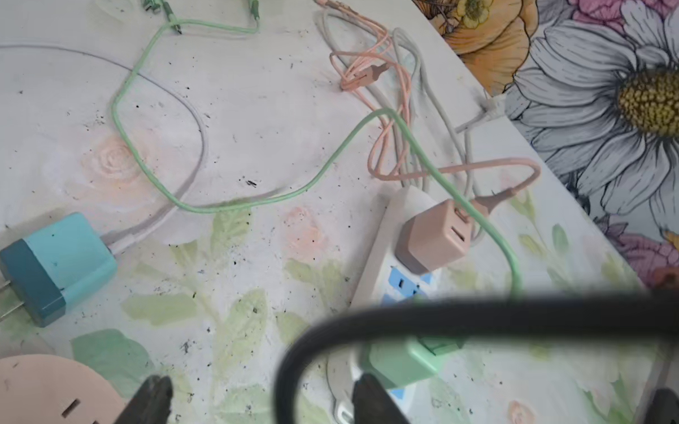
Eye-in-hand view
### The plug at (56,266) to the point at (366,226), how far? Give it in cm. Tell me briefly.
roughly 24.8 cm

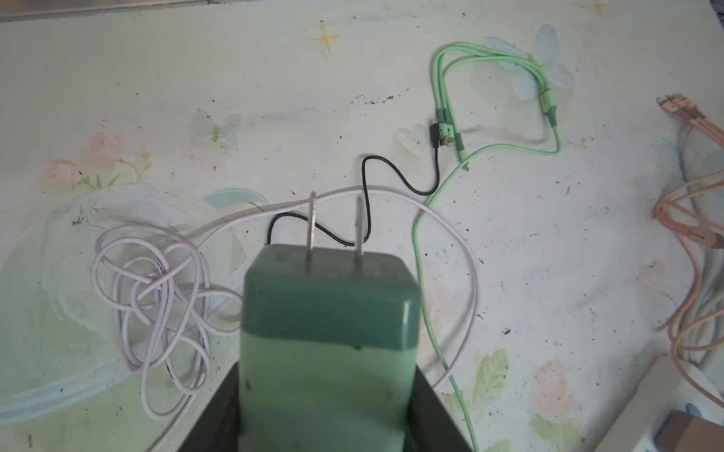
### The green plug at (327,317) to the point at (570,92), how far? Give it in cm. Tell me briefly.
roughly 45.0 cm

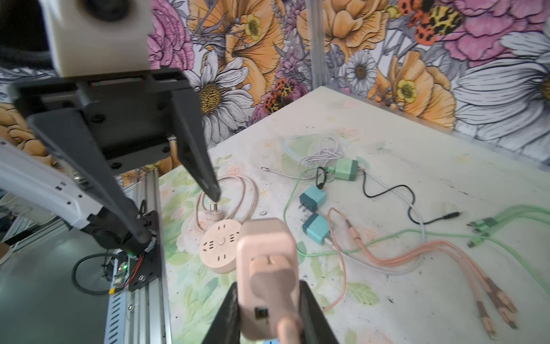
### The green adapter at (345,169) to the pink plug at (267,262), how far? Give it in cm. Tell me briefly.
roughly 39.8 cm

